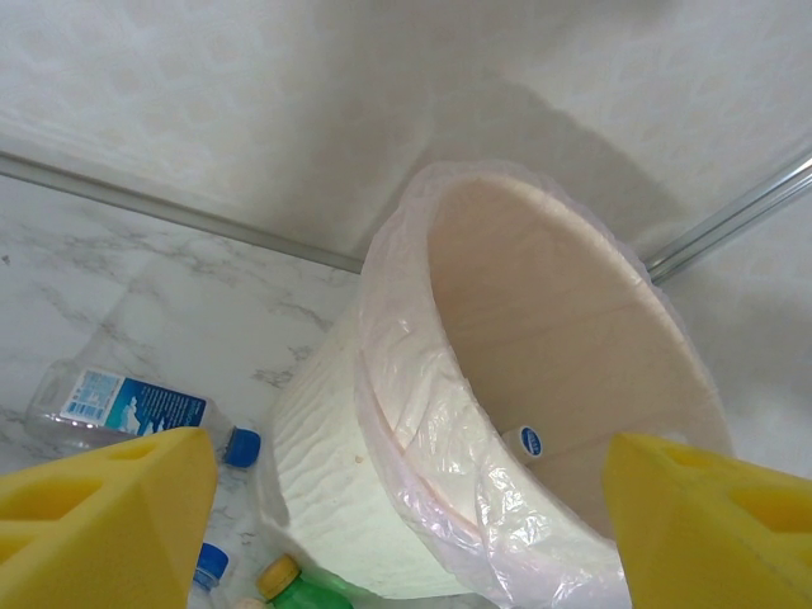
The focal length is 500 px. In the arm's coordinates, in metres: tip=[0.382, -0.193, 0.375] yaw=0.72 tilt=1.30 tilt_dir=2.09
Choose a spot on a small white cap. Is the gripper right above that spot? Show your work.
Small white cap: pixel (530, 443)
Spot straight below the gripper: below the picture
Offset right in the picture ≈ 0.260 m
Offset up in the picture ≈ 0.151 m
Picture right, in the arm's axes = (cos(yaw), sin(yaw)) = (cos(0.72), sin(0.72)) = (0.752, 0.659)
Picture up, in the arm's axes = (-sin(yaw), cos(yaw)) = (-0.659, 0.752)
Move = offset right × picture right + offset up × picture up = 0.260 × (0.752, 0.659) + 0.151 × (-0.659, 0.752) = (0.096, 0.285) m
Goal = tip + move = (0.382, -0.193) + (0.096, 0.285) = (0.478, 0.092) m
Distance to move = √(0.096² + 0.285²) = 0.301 m
Lined up (within 0.02 m)? 0.301 ≥ 0.02, so no
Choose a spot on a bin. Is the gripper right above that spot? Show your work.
Bin: pixel (330, 468)
Spot straight below the gripper: below the picture
Offset right in the picture ≈ 0.078 m
Offset up in the picture ≈ 0.084 m
Picture right, in the arm's axes = (cos(yaw), sin(yaw)) = (cos(0.72), sin(0.72)) = (0.752, 0.659)
Picture up, in the arm's axes = (-sin(yaw), cos(yaw)) = (-0.659, 0.752)
Move = offset right × picture right + offset up × picture up = 0.078 × (0.752, 0.659) + 0.084 × (-0.659, 0.752) = (0.003, 0.115) m
Goal = tip + move = (0.382, -0.193) + (0.003, 0.115) = (0.385, -0.078) m
Distance to move = √(0.003² + 0.115²) = 0.115 m
Lined up (within 0.02 m)? 0.115 ≥ 0.02, so no
